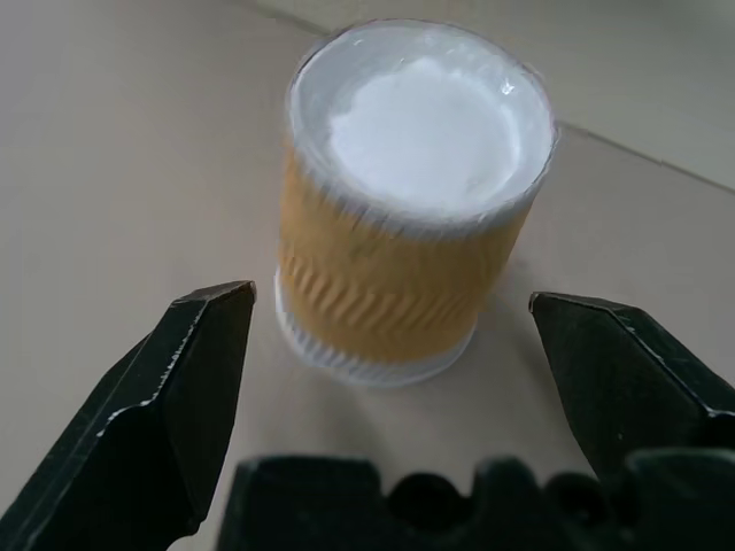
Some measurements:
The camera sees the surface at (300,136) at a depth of 9.6 centimetres.
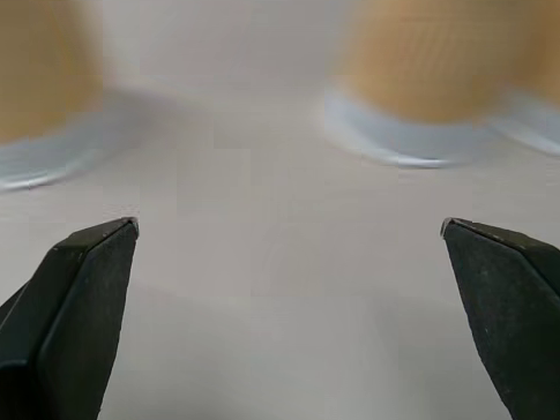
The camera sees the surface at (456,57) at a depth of 16.2 centimetres.
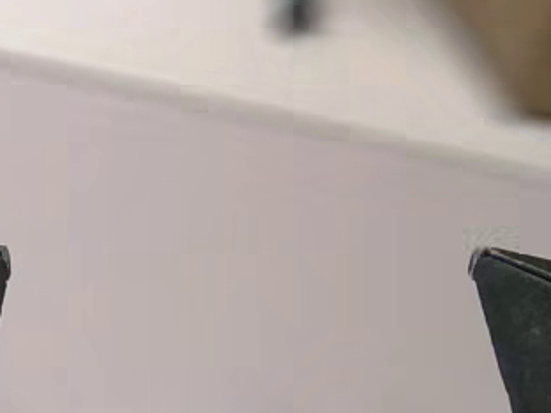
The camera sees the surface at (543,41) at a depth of 29.2 centimetres.
